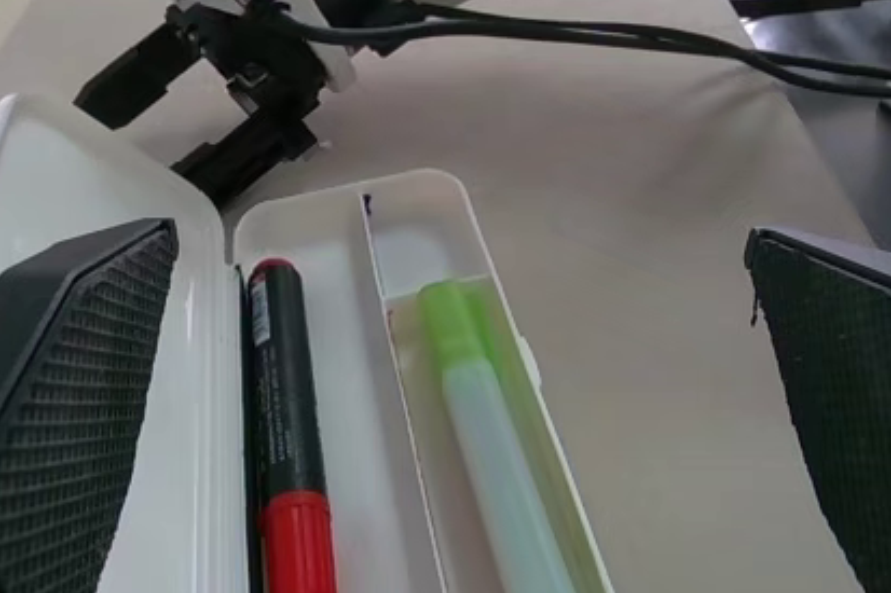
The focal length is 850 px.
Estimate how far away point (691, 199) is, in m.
0.312
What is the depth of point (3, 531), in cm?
6.1
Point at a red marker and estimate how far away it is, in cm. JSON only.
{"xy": [294, 520], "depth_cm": 22.4}
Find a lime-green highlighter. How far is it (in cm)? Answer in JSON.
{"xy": [540, 589], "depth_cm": 20.9}
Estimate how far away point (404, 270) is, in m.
0.301
